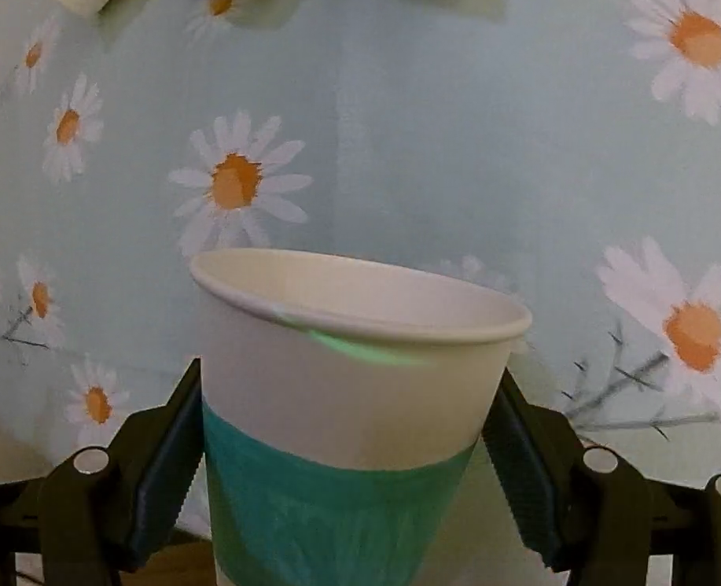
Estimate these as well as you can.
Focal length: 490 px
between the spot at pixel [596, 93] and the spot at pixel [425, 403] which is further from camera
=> spot at pixel [596, 93]
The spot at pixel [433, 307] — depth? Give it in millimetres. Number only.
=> 134
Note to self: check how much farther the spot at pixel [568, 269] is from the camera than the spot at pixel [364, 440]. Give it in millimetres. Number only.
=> 62
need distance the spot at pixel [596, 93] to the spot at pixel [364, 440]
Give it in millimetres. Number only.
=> 129
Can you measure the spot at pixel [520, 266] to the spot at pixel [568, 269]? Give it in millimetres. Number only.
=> 16
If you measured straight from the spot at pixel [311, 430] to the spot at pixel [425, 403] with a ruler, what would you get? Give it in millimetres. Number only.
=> 19
